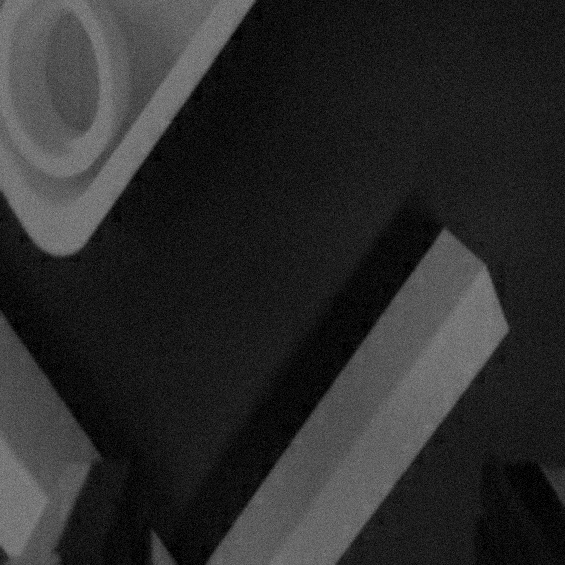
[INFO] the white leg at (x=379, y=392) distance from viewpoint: 0.16 m.
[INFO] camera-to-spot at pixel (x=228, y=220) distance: 0.16 m.
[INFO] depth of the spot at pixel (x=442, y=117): 0.17 m.
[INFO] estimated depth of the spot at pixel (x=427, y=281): 0.17 m.
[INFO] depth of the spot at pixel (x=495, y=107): 0.17 m.
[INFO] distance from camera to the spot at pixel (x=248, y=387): 0.18 m.
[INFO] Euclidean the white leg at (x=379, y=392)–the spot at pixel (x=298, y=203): 0.05 m.
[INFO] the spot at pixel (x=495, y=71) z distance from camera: 0.17 m.
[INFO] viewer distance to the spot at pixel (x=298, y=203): 0.16 m.
